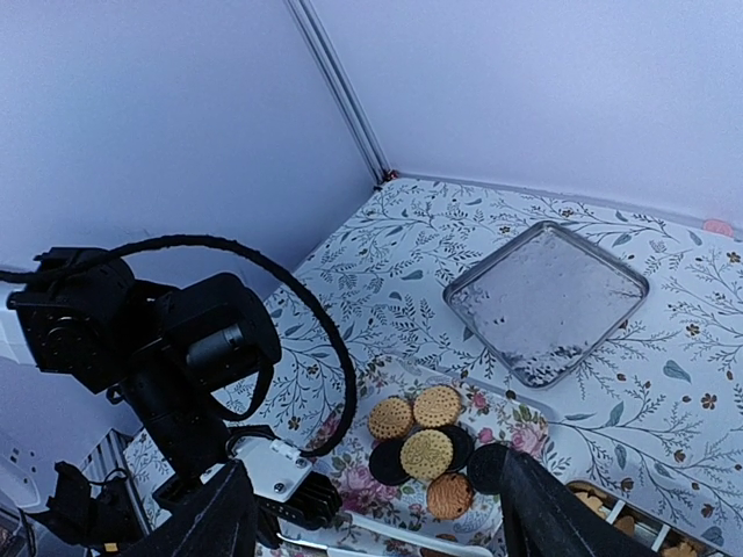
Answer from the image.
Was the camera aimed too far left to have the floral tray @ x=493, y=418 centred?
yes
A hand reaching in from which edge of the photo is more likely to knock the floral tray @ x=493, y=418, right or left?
right
